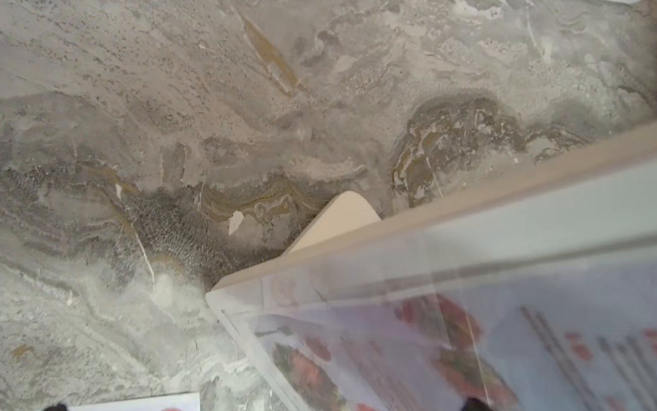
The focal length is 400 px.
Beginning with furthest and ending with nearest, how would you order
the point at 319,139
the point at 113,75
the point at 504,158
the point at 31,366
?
the point at 504,158 → the point at 319,139 → the point at 113,75 → the point at 31,366

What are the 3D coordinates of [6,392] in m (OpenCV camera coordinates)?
(-0.141, 0.077, 0.154)

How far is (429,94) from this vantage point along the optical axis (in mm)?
273

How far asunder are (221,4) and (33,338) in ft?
0.609

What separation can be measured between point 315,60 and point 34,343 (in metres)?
0.201

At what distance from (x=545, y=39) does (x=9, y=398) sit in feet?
1.296

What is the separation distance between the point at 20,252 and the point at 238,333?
10.7cm

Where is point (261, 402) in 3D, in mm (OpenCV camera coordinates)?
(-36, 95, 205)

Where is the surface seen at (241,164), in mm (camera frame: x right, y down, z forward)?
(-49, -21, 211)

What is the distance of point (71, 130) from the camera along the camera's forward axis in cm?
17.5

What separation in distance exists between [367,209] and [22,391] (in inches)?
7.59

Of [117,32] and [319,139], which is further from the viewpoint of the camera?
[319,139]

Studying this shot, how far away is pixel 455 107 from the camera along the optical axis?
281 millimetres

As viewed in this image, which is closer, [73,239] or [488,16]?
[73,239]

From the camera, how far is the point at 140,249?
18.4 centimetres

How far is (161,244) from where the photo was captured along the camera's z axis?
0.620ft

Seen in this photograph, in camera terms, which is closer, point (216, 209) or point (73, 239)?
point (73, 239)

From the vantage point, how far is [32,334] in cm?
16.0

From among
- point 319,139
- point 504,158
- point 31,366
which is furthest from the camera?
point 504,158

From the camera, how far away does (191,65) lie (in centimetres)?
20.4

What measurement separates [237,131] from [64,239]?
100 mm

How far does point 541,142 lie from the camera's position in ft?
1.023

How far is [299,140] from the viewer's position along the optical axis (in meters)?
0.228
